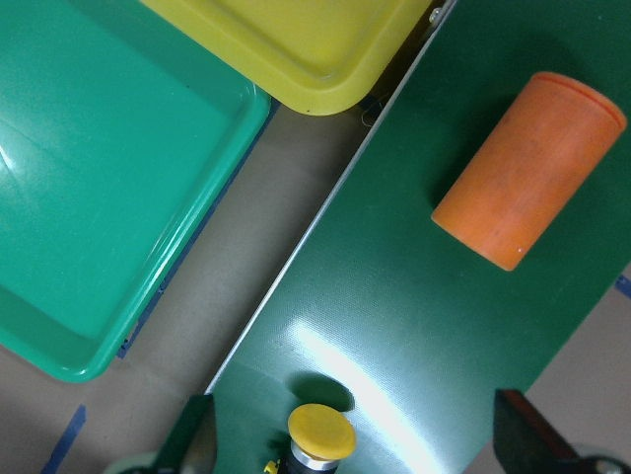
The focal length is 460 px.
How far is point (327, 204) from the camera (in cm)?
24.2
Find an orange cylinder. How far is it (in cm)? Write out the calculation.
Pixel: (559, 127)
Edge pixels: (470, 247), (589, 88)
Apparent size = sqrt((589 - 470)**2 + (247 - 88)**2) = 199 px
Physical size ~ 8.4 cm
Depth = focal length * physical size / apparent size = 460 * 8.4 / 199 = 19.4 cm
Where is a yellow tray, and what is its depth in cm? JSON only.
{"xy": [318, 53], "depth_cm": 28.9}
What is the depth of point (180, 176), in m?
0.308
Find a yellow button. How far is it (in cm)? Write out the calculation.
Pixel: (320, 430)
Edge pixels: (289, 432), (354, 432)
Apparent size = 354 - 289 = 65 px
Physical size ~ 3.6 cm
Depth = focal length * physical size / apparent size = 460 * 3.6 / 65 = 25.5 cm
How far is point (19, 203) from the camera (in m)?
0.316
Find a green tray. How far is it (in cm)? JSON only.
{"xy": [128, 127], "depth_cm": 30.3}
